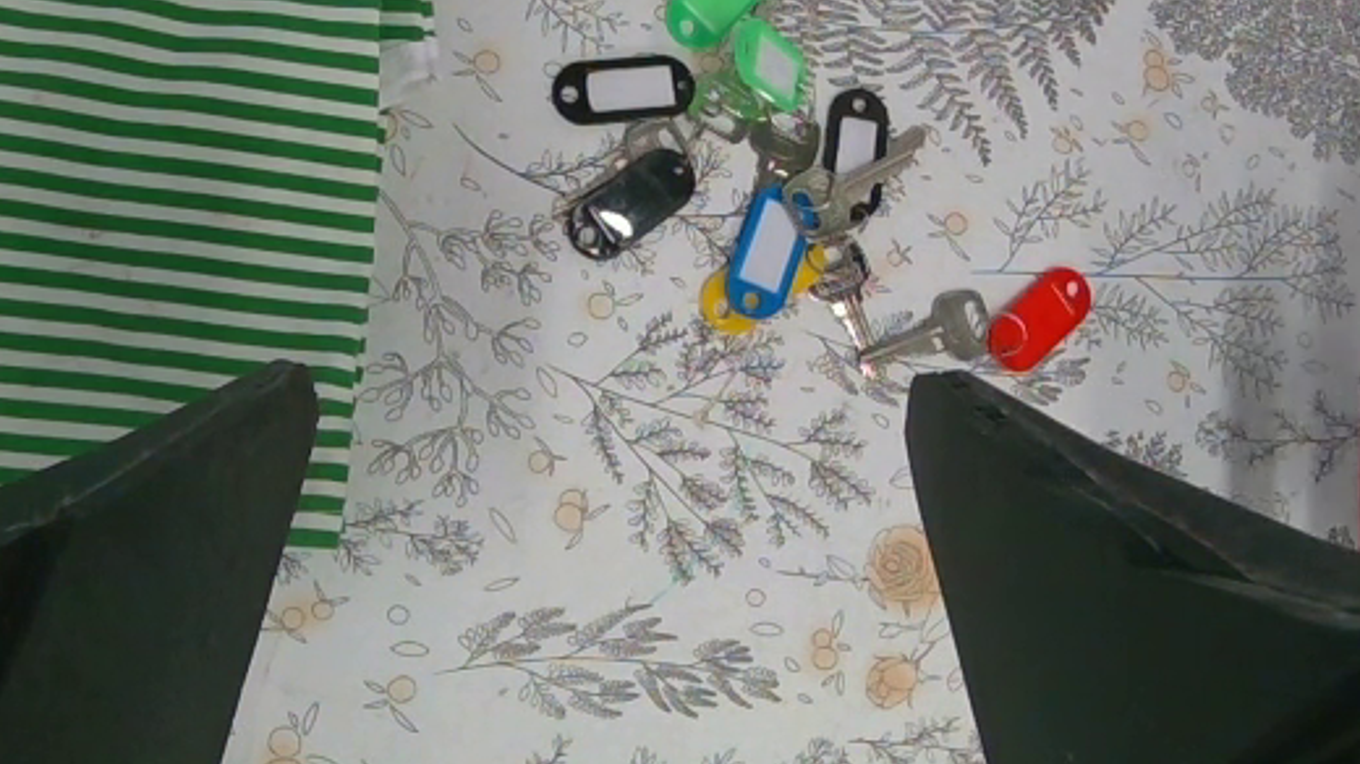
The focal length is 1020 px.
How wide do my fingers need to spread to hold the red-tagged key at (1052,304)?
The red-tagged key at (1052,304): about 2.3 cm.
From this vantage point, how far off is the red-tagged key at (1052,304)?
That's 36.8 cm.
